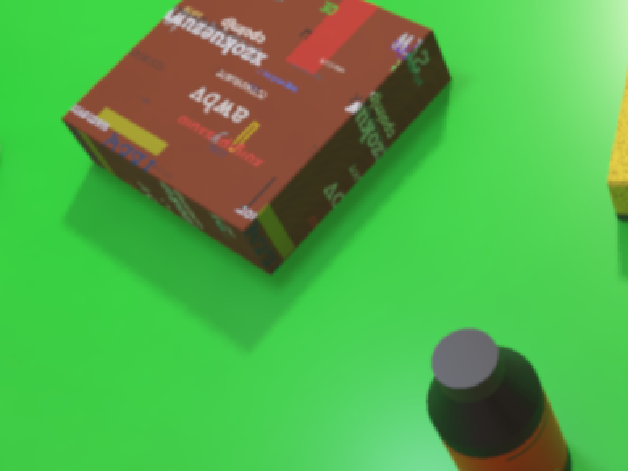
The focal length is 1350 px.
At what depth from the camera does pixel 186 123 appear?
0.822 m

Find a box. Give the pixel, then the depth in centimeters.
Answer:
(259, 104), 81.1 centimeters

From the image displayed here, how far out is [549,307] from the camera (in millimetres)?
712

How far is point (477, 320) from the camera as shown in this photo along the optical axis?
723 millimetres

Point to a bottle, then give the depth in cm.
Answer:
(498, 425), 58.7 cm

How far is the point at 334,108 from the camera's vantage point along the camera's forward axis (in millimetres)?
787

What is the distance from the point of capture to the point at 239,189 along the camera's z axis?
2.543 feet

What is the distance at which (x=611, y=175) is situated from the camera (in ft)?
2.314

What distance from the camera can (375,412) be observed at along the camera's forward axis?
711mm
